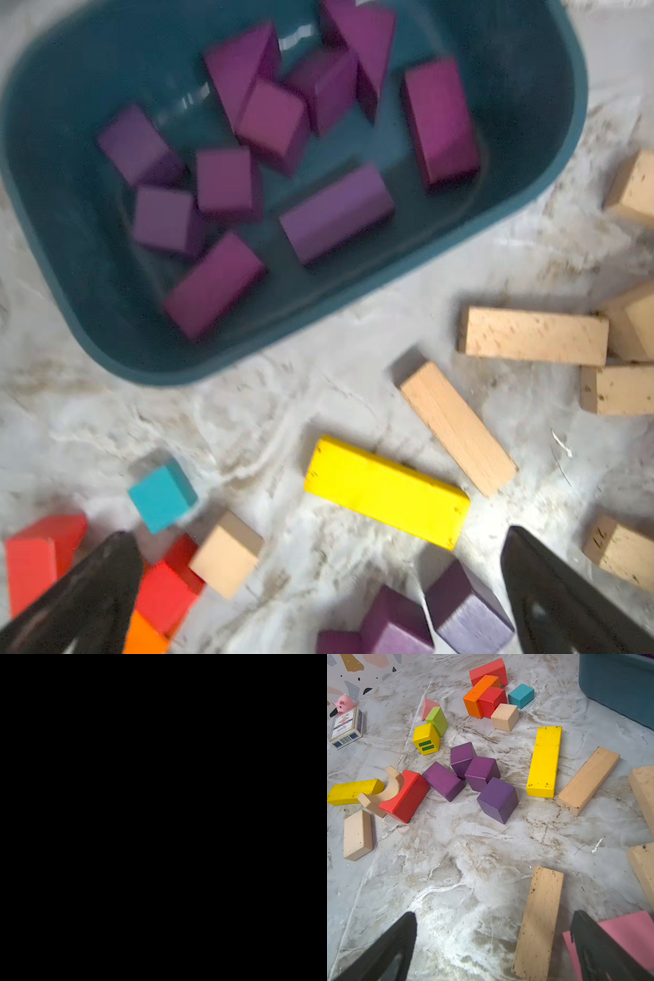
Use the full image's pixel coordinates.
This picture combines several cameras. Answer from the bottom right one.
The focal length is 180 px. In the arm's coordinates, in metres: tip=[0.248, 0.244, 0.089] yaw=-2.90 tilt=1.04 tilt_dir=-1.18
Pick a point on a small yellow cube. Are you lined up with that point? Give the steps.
Small yellow cube: at (425, 738)
Where the gripper would land if it went straight down: (516, 927)
Offset right in the image ≈ -0.118 m
Offset up in the image ≈ 0.223 m
Image right, in the arm's axes = (cos(yaw), sin(yaw)) = (cos(-2.90), sin(-2.90)) = (-0.971, -0.239)
Image up, in the arm's axes = (-sin(yaw), cos(yaw)) = (0.239, -0.971)
Move = offset right * image right + offset up * image up = -0.118 * (-0.971, -0.239) + 0.223 * (0.239, -0.971) = (0.168, -0.188) m
Target = tip + move = (0.248, 0.244) + (0.168, -0.188) = (0.416, 0.056) m
Distance to move = sqrt(0.168^2 + (-0.188)^2) = 0.252 m
Lined up (within 0.02 m)? 0.252 >= 0.02, so no
